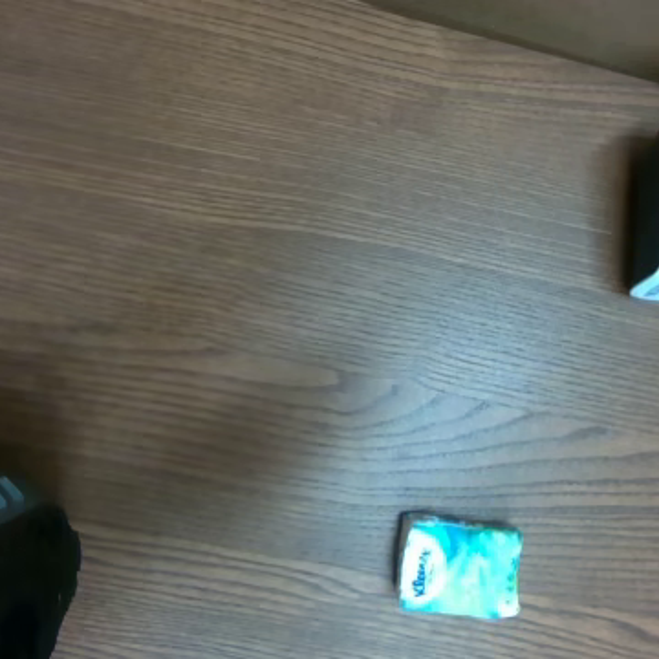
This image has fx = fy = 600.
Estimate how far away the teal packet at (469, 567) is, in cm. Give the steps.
Actual size ≈ 7.2 cm
Edge pixels: (400, 561), (516, 572)
Size in the image = √((516 − 400)² + (572 − 561)²) = 117 px
Depth = focal length × actual size / size in the image = 600 × 7.2 / 117 = 36.9 cm
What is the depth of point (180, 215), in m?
0.389
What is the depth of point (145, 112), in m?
0.393
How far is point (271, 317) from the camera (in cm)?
39.0
